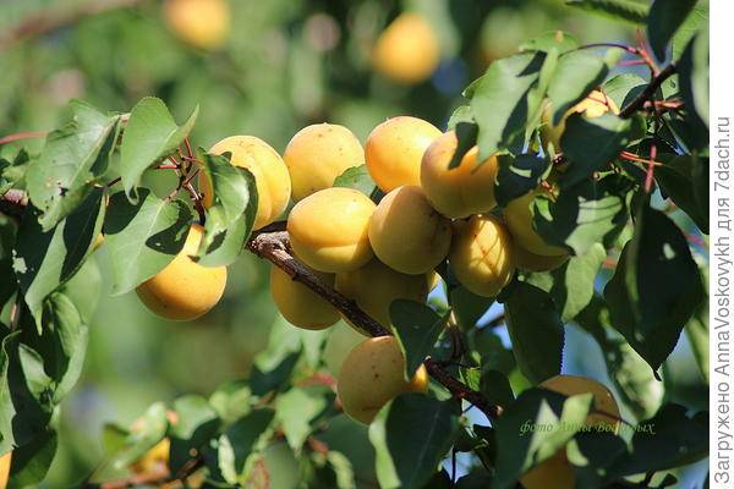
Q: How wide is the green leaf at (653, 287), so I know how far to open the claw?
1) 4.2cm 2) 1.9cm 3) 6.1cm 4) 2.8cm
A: 1) 4.2cm
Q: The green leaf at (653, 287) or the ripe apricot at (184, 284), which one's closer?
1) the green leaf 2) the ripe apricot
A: 1) the green leaf
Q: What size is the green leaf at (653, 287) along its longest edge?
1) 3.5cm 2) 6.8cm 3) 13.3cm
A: 2) 6.8cm
